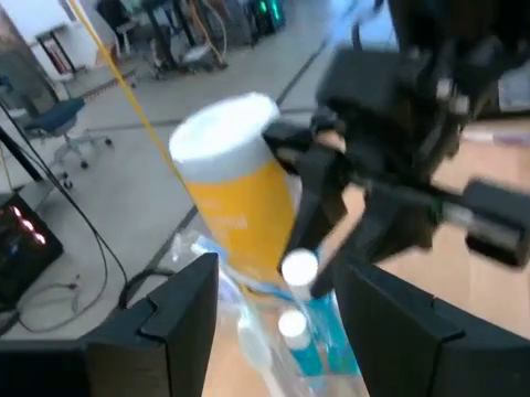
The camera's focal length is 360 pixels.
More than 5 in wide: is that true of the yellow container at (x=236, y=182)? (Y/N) N.
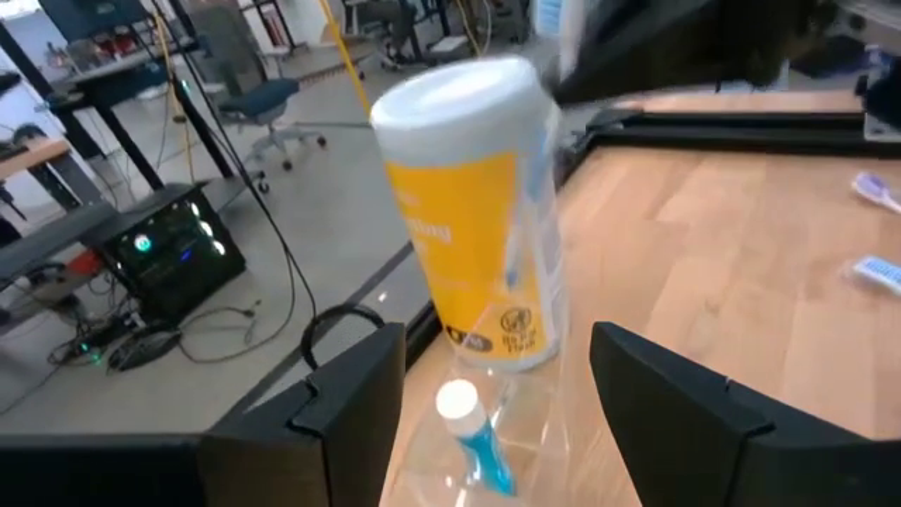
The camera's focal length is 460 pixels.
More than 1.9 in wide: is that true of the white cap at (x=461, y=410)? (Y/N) N.
